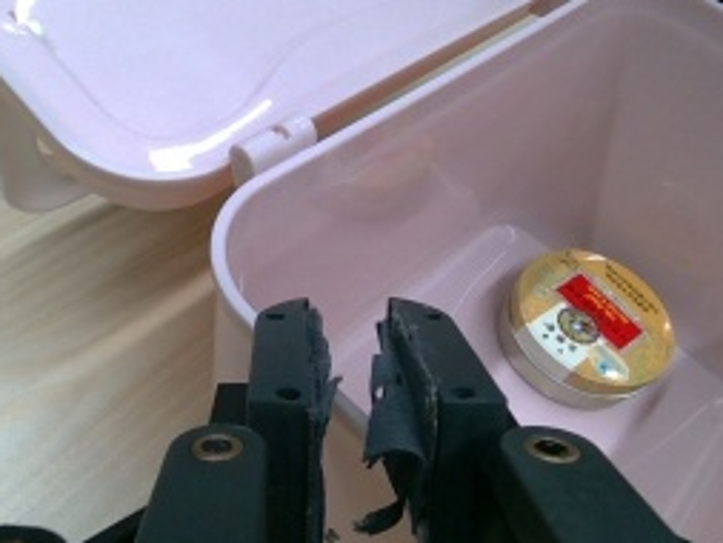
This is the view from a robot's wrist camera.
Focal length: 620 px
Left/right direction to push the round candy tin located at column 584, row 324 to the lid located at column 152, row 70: left.
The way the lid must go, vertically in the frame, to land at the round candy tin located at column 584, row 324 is down.
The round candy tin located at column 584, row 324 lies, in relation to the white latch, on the right side of it in the image.
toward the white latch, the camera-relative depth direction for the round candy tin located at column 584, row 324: closer
